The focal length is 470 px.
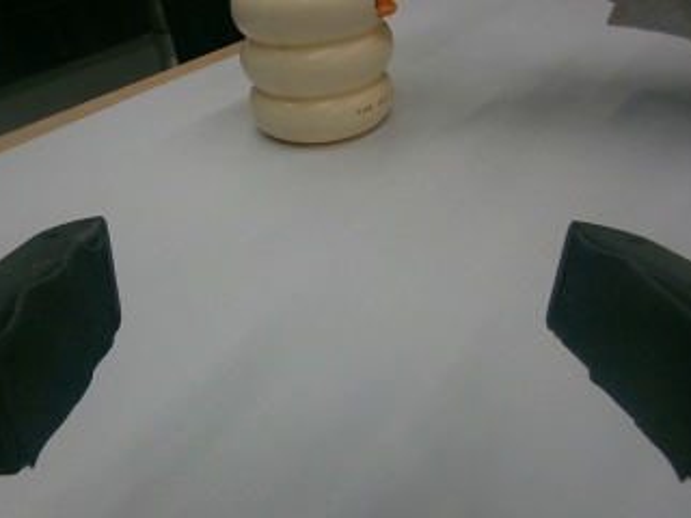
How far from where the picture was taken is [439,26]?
1.729 ft

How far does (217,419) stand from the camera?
0.165 meters

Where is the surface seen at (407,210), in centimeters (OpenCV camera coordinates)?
(3.3, -2.6, 25.9)

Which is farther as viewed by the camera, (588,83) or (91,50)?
(91,50)

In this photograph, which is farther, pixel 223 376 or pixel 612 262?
pixel 223 376

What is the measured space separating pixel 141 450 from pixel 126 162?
9.25 inches

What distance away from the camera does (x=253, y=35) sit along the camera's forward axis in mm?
283

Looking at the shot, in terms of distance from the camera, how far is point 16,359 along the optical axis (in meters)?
0.062

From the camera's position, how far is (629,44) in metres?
0.442

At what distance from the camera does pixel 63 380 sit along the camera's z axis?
0.072m

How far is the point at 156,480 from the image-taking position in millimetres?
148

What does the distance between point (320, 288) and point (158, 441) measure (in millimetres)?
93

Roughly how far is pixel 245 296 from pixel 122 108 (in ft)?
0.978

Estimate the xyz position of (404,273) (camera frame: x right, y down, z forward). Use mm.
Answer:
(27, 6, 220)

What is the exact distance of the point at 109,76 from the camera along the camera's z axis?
167.7 centimetres

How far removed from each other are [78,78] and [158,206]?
1690 mm

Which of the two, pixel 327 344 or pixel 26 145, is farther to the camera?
pixel 26 145
